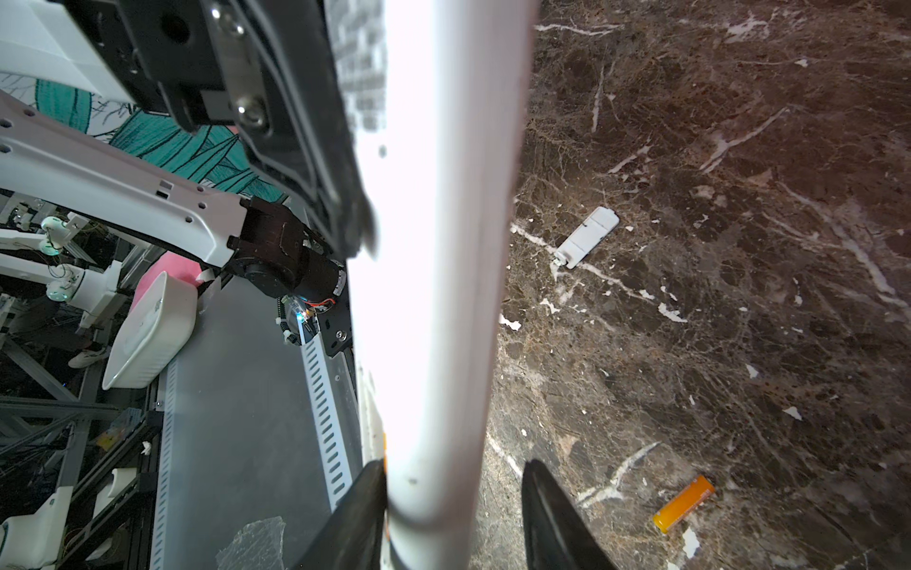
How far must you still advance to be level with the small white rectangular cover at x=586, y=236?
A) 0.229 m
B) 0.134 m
A
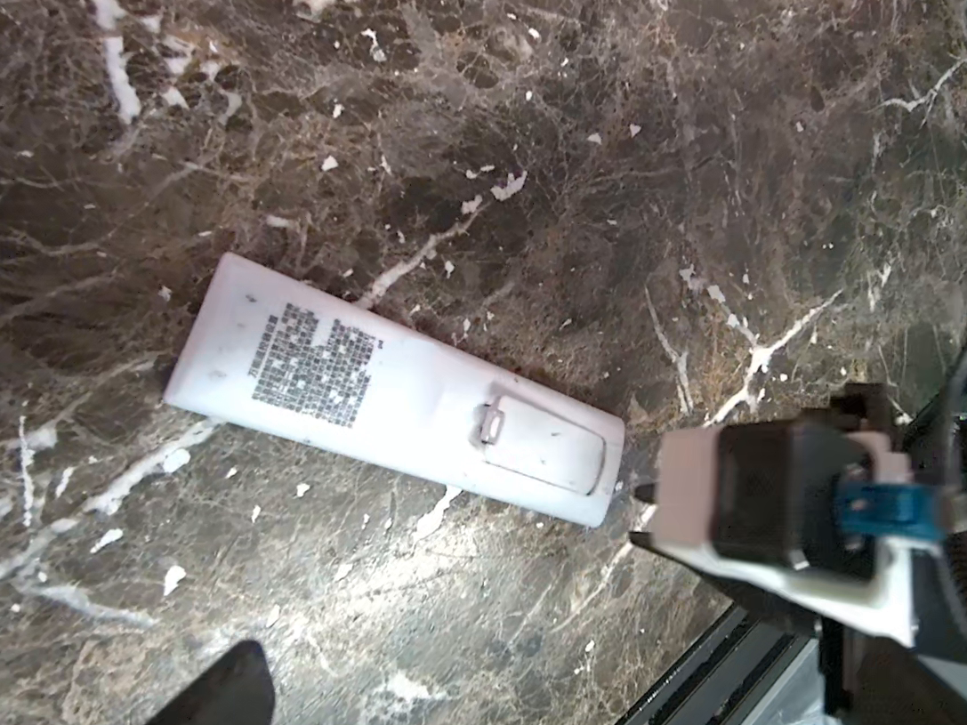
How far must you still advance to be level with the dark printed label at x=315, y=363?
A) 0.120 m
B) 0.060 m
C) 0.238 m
A
